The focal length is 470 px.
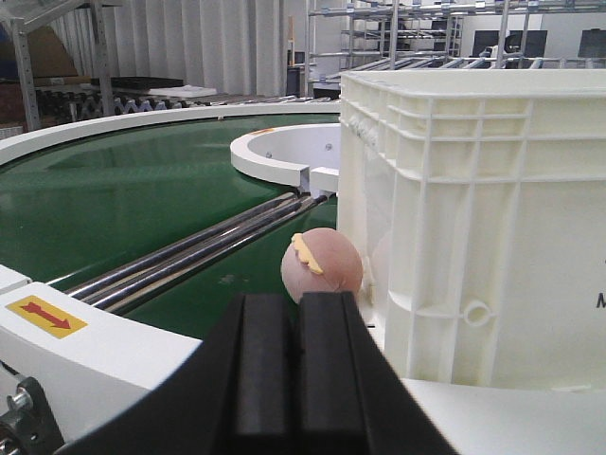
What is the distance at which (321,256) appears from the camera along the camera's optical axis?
0.43 meters

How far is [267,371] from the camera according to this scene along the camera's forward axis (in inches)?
3.41

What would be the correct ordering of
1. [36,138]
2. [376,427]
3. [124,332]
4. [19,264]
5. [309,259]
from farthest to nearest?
[36,138] → [19,264] → [309,259] → [124,332] → [376,427]

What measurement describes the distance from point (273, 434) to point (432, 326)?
10.02 inches

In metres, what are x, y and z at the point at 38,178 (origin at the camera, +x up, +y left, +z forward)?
(0.058, 0.517, 0.971)

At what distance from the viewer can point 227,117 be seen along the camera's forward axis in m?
1.65

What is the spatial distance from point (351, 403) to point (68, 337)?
1.143 feet

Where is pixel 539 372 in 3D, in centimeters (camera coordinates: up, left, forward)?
(-11.4, -17.1, 32.3)

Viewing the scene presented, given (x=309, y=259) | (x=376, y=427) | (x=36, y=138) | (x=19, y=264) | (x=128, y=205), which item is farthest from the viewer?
(x=36, y=138)

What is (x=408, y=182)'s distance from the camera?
0.29 metres

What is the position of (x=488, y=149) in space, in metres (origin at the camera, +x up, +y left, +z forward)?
(0.033, -0.113, 0.267)

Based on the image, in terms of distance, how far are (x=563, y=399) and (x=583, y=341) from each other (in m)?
0.05

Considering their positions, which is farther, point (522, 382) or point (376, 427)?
point (522, 382)

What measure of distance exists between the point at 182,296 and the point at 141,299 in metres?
0.05

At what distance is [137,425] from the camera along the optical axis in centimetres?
6.9

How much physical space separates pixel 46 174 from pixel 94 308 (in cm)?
70.5

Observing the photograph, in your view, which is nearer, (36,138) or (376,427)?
(376,427)

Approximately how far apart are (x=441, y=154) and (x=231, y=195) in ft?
1.86

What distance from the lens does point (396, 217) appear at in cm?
30.6

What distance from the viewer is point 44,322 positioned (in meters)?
0.39

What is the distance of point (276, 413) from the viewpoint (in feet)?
0.26

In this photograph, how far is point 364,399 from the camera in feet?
0.26

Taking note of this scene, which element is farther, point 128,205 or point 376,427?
point 128,205
